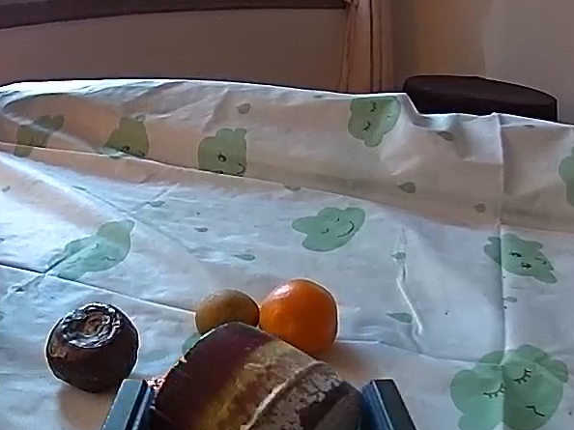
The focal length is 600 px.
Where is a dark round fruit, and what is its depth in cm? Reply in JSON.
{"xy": [93, 349], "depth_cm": 22.2}
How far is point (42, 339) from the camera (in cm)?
25.7
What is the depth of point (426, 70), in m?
2.52
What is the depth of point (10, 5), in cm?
127.8
